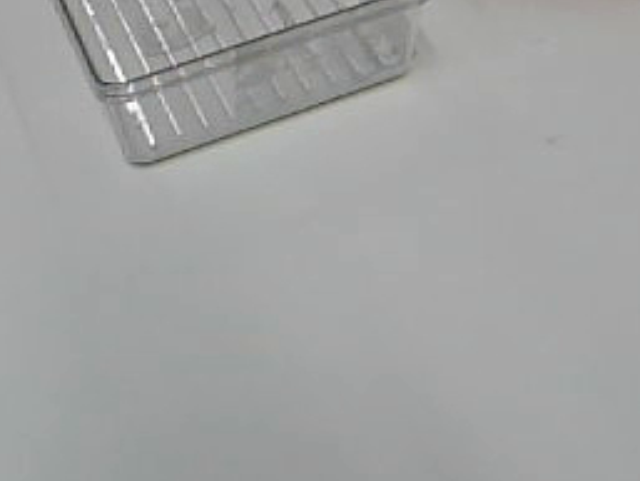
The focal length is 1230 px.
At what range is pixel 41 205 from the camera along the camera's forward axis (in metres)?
0.456

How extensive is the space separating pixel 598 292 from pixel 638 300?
0.53 inches

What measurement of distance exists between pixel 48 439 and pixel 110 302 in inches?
2.13

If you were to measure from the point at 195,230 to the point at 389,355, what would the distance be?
8.7 cm

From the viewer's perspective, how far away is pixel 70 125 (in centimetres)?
48.1

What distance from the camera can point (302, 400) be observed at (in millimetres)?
404

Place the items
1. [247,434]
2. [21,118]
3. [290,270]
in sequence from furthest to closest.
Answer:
1. [21,118]
2. [290,270]
3. [247,434]

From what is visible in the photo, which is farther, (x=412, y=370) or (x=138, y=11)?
(x=138, y=11)

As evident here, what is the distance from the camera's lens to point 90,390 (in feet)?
1.339

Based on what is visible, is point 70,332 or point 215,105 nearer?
point 70,332

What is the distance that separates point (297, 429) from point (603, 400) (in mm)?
99

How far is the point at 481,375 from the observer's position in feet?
1.337

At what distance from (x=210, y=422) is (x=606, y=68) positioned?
0.218 metres

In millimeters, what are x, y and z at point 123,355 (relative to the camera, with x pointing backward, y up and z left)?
(-417, -38, 66)

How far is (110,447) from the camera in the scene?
39.6cm

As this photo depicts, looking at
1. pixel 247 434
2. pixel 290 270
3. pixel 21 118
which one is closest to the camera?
pixel 247 434

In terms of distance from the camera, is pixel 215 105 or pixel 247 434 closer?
pixel 247 434

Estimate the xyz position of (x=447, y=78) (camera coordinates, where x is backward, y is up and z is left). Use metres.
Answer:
(-0.491, 0.065, -0.051)

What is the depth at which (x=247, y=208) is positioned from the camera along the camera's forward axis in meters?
0.453

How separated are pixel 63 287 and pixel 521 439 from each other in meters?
0.165

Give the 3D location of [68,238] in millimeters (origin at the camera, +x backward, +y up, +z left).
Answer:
(-447, 1, 91)

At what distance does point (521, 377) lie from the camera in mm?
407

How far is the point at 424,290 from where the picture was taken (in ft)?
1.407
